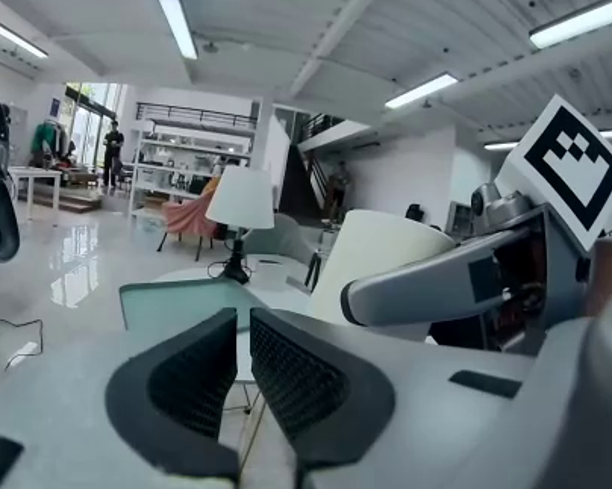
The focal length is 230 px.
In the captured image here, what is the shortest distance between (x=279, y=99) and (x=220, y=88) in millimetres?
1110

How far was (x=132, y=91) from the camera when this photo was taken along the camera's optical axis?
321.2 cm

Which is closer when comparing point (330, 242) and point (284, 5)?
point (284, 5)

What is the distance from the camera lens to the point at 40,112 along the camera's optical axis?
2040 millimetres

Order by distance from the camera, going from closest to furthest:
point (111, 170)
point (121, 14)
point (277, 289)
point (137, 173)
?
point (277, 289), point (121, 14), point (137, 173), point (111, 170)

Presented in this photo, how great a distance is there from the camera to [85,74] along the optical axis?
85.19 inches

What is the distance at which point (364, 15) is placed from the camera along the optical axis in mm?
1685

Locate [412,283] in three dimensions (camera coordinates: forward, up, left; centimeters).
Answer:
(11.6, -2.0, -5.3)

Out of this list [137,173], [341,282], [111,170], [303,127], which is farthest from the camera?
[303,127]

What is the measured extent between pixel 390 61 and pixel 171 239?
3.789m

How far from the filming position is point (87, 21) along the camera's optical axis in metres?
1.110

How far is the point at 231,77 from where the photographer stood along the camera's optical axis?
3123mm

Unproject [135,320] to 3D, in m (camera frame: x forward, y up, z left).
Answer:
(0.377, -0.169, 0.326)

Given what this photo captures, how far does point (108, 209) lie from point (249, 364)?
14.139 ft

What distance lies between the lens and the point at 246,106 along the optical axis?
437.8 cm

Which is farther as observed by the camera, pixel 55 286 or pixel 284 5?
pixel 284 5

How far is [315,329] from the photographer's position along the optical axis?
9.6 cm

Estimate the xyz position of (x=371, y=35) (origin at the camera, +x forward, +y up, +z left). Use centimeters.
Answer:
(199.5, 226.5, -90.6)

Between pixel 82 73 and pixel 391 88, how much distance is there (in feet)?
18.309

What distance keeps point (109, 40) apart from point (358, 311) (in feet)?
13.487

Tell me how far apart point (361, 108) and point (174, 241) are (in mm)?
4238

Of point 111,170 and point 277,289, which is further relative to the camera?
point 111,170

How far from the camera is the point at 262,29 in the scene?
1.968 metres
